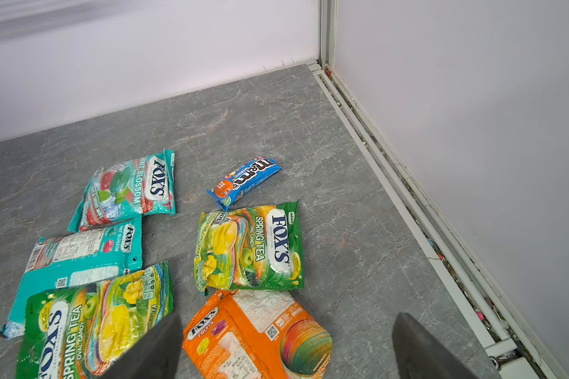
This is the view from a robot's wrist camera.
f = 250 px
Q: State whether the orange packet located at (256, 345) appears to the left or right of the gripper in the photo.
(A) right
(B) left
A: B
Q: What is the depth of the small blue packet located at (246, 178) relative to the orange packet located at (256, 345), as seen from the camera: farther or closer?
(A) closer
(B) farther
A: B
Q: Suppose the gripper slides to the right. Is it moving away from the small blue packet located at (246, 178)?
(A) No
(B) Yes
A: B
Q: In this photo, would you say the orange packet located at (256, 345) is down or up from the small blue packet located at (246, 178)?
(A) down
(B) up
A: A
